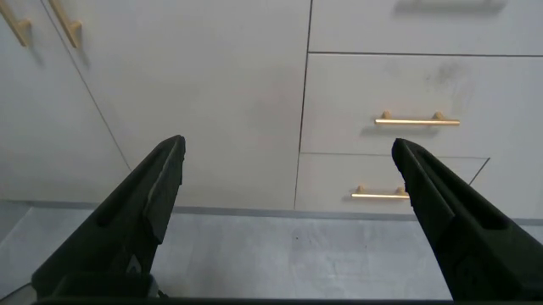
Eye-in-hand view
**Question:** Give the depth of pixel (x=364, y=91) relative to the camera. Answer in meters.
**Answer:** approximately 0.457 meters

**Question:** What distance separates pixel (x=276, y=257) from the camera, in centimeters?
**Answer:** approximately 70.2 centimeters

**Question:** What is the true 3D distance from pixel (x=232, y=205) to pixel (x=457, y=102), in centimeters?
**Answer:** approximately 52.2 centimeters

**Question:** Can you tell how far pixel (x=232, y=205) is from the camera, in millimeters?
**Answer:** approximately 697 millimeters

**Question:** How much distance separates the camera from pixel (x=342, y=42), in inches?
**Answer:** approximately 15.9 inches

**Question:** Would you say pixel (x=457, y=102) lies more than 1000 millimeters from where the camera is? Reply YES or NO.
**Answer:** NO

